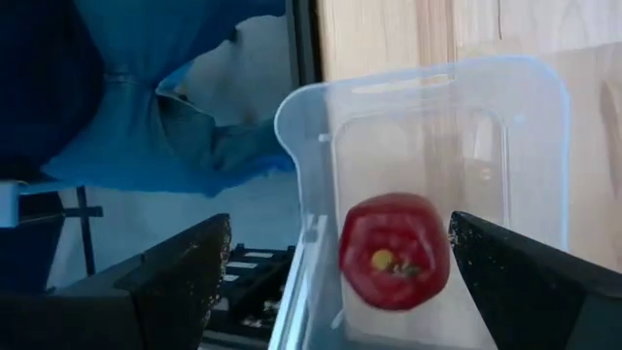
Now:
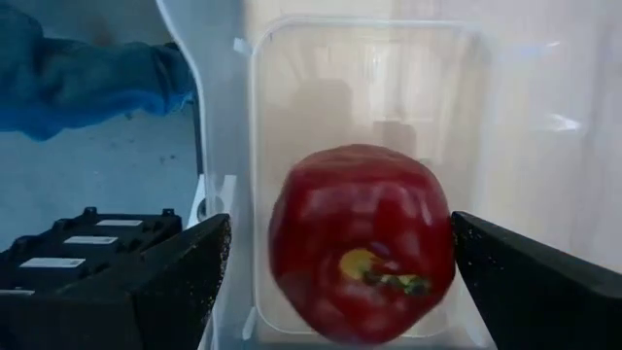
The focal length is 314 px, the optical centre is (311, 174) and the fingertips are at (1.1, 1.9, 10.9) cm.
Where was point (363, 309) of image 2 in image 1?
[389, 288]
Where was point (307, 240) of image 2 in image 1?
[353, 248]
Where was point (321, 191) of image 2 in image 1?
[362, 218]
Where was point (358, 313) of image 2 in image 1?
[386, 291]
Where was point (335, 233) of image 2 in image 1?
[369, 242]
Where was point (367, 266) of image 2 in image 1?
[388, 261]
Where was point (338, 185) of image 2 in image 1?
[371, 214]
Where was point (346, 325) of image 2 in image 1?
[380, 298]
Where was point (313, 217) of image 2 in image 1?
[357, 234]
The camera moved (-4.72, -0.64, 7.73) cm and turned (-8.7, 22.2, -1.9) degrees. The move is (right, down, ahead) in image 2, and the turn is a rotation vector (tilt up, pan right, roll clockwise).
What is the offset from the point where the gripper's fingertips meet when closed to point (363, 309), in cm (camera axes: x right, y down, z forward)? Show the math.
In image 1: (389, 288)
Lens distortion: small
Without the rotation = (389, 288) rotated by (8.7, -22.2, 1.9) degrees = (262, 235)
Parallax in x = 262 - 363 = -101 px
Pixels from centre = 262 - 311 = -49 px
Depth = (focal length * move right - pixels from centre * move ahead) / parallax = (314 * (-4.72) - (-49) * 7.73) / (-101) = (-1482.08 - (-378.77)) / (-101) = -1103.31 / (-101) = 10.9 cm
Right of the camera = (x - centre x) * depth / focal length = (363 - 311) * 10.9 / 314 = 1.8 cm
Down from the camera = (y - centre y) * depth / focal length = (309 - 174) * 10.9 / 314 = 4.7 cm
From the fingertips = (right, down, depth) - fingertips = (1.8, 4.7, 10.9) - (1.1, 1.9, 10.9) = (0.7, 2.8, 0.0) cm
Between the fingers? no
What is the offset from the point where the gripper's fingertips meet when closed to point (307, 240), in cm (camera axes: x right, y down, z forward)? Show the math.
In image 1: (353, 248)
Lens distortion: small
Without the rotation = (353, 248) rotated by (8.7, -22.2, 1.9) degrees = (228, 199)
Parallax in x = 228 - 307 = -79 px
Pixels from centre = 228 - 311 = -83 px
Depth = (focal length * move right - pixels from centre * move ahead) / parallax = (314 * (-4.72) - (-83) * 7.73) / (-79) = (-1482.08 - (-641.59)) / (-79) = -840.49 / (-79) = 10.6 cm
Right of the camera = (x - centre x) * depth / focal length = (307 - 311) * 10.6 / 314 = -0.1 cm
Down from the camera = (y - centre y) * depth / focal length = (240 - 174) * 10.6 / 314 = 2.2 cm
From the fingertips = (right, down, depth) - fingertips = (-0.1, 2.2, 10.6) - (1.1, 1.9, 10.9) = (-1.2, 0.3, -0.3) cm
Between the fingers? yes
